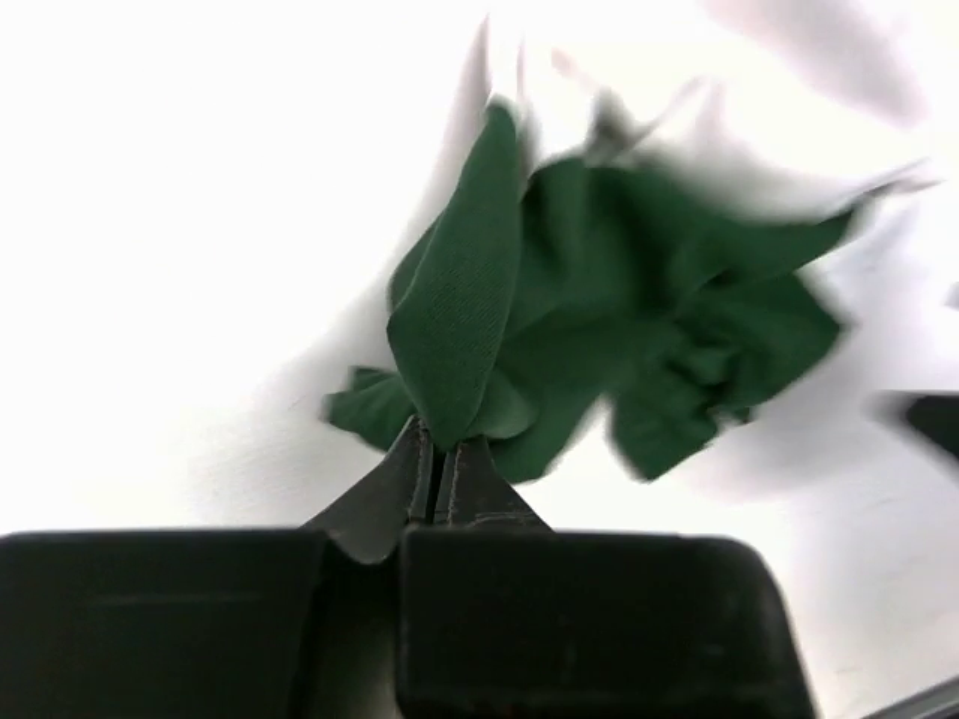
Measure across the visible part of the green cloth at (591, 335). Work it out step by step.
Actual span: about 14.3 cm
Edge pixels: (554, 458), (644, 168)
Apparent span = sqrt((644 - 554)^2 + (458 - 168)^2) = 304 px
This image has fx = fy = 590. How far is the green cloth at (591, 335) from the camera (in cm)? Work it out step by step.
Depth = focal length * actual span / apparent span = 590 * 14.3 / 304 = 27.8 cm
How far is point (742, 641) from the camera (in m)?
0.030
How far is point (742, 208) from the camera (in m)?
0.304
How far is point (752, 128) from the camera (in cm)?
30.4
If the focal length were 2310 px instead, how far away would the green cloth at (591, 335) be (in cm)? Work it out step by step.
Depth = focal length * actual span / apparent span = 2310 * 14.3 / 304 = 108.7 cm
